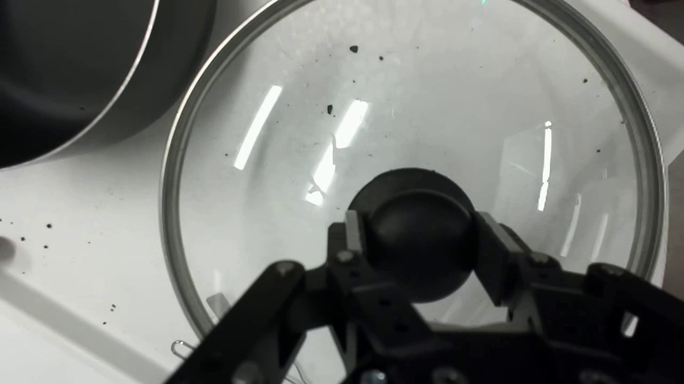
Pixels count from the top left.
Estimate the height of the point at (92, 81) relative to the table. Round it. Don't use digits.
zero centimetres
